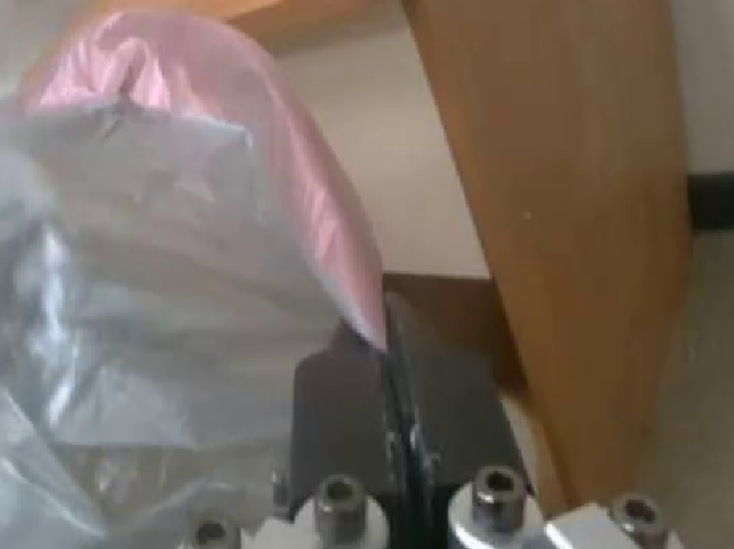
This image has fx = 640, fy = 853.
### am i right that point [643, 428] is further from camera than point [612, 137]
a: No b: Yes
b

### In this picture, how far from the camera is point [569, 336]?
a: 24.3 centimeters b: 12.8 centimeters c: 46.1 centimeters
c

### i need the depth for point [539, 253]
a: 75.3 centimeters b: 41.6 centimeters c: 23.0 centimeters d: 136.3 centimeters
b

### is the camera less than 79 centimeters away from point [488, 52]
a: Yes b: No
a

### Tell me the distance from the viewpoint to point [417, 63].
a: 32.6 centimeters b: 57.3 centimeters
a

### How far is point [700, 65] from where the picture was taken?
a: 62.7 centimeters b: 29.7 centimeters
a

